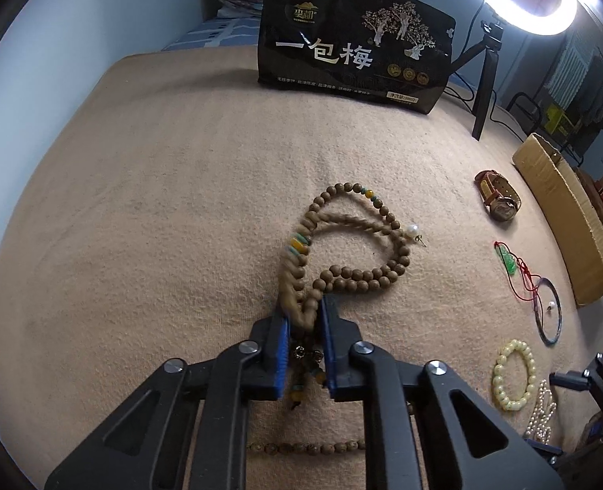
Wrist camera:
### Please tell me the depth of the spot at pixel column 396, row 210 as seen from the camera.
Close to 163 mm.

### Give me the depth of the spot at pixel column 426, row 58.
202 mm from the camera.

### What depth does the camera see the spot at pixel column 237, row 226 at?
That's 139 mm.

### In this picture, how far from the camera is the spot at pixel column 316, row 180?
It's 166 mm away.

### How far is the spot at pixel column 293, row 129 located from the spot at pixel column 389, row 50?
I get 167 mm.

### Which is more close to camera, the spot at pixel column 293, row 129 or the spot at pixel column 179, row 318?
The spot at pixel column 179, row 318 is nearer.

### how far away is the spot at pixel column 389, row 50 from the camera in this shot
Estimated at 201 mm.

### The spot at pixel column 316, row 180 from the spot at pixel column 426, row 58, distance?
approx 234 mm

